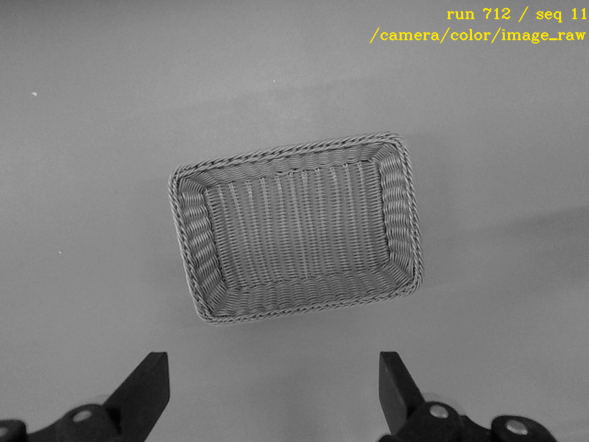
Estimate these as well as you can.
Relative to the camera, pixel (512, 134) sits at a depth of 55.0 cm.
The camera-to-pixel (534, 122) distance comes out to 54.7 cm.
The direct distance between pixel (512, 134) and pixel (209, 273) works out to 51.6 cm.
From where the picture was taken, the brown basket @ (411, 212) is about 50.3 cm away.
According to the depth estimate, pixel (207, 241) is 55.2 cm from the camera.
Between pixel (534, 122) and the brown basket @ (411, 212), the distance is 25.2 cm.
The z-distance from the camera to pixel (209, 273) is 54.8 cm.
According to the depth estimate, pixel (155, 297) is 58.1 cm from the camera.
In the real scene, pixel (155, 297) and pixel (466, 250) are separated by 51.3 cm, point to point.
